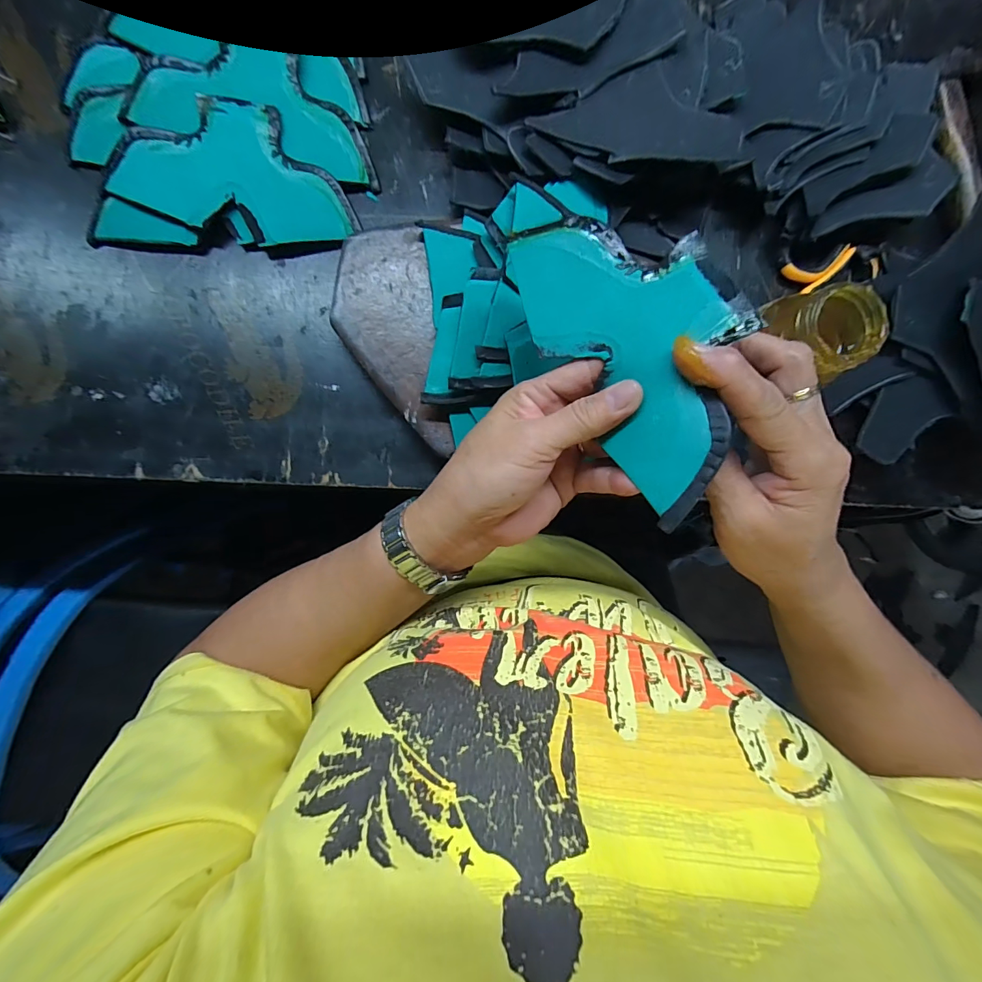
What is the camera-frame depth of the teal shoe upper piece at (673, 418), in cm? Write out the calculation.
Opposite edges: (511, 240), (702, 497)
Actual span across the line of sight ≈ 15.7 cm
Span in the image = √((702 - 511)² + (497 - 240)²) = 320 px
Focal length ≈ 420 px
Depth = focal length · actual span / span in the image = 420 · 15.7 / 320 = 20.6 cm
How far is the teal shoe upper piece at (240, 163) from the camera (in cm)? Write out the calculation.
Opposite edges: (92, 228), (358, 226)
Actual span across the line of sight ≈ 19.2 cm
Span in the image = √((358 - 92)² + (228 - 226)²) = 266 px
Depth = focal length · actual span / span in the image = 420 · 19.2 / 266 = 30.3 cm
